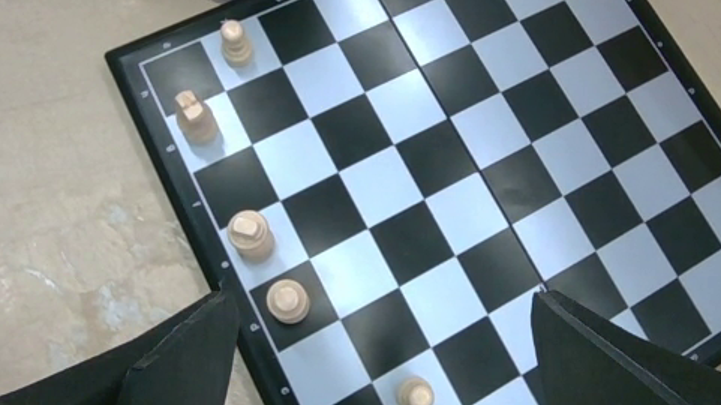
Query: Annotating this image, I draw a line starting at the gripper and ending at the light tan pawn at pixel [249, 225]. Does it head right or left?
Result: Left.
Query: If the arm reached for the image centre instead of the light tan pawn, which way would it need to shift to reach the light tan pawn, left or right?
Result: Left.
